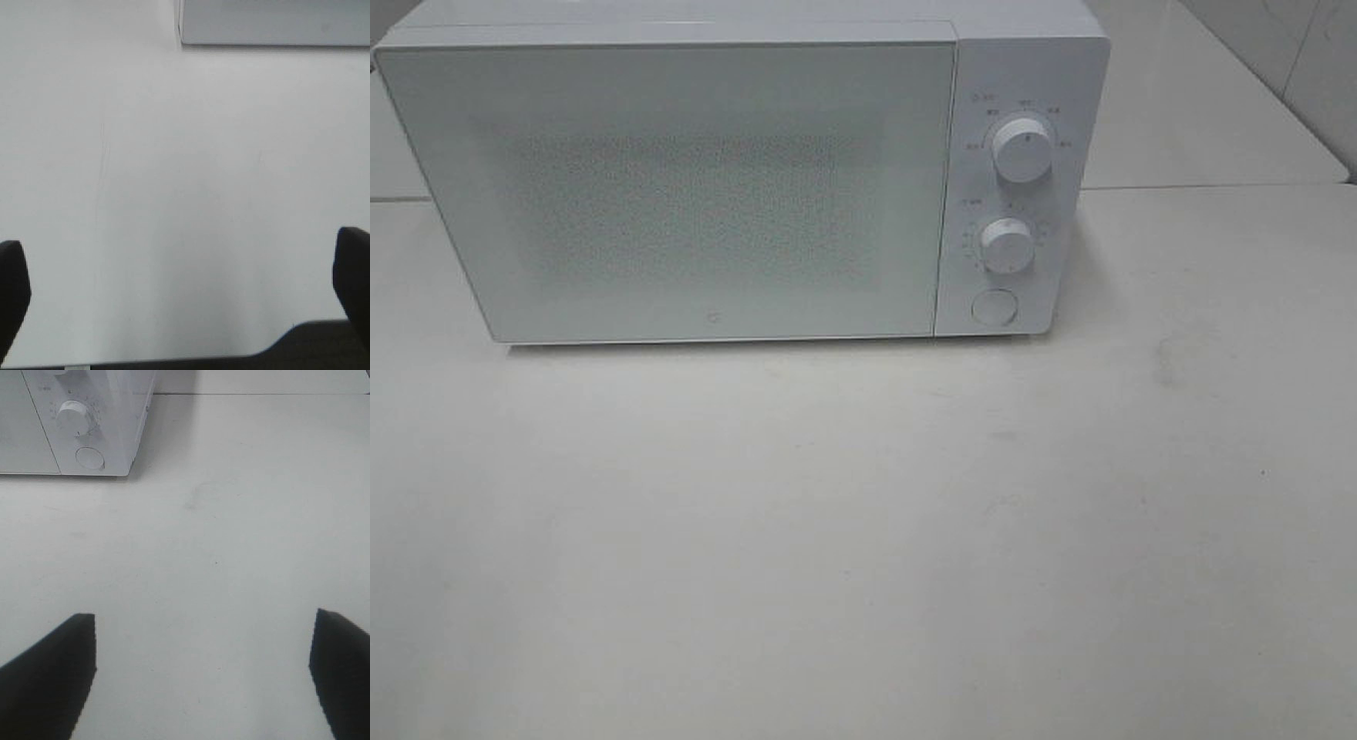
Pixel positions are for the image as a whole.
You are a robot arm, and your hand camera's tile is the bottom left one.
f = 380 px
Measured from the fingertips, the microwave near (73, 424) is thirty-nine centimetres away.
